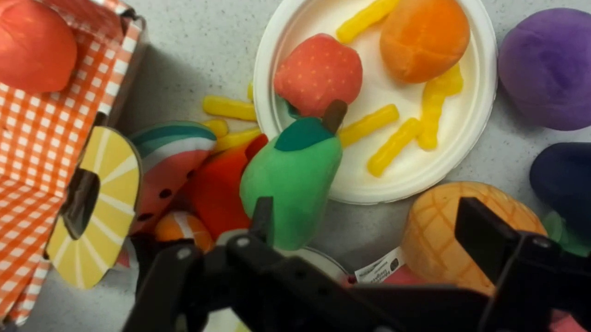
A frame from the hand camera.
Estimate the distance between the camera and the white plate at (369, 196). [m]
Answer:
0.262 m.
The red plush toy at (318, 76) and the orange cross-hatched plush toy at (443, 221): which one is nearer to the camera?
Answer:
The red plush toy.
The orange cross-hatched plush toy at (443, 221) to the spot at pixel (530, 16), how far? [m]
Answer:
0.147 m.
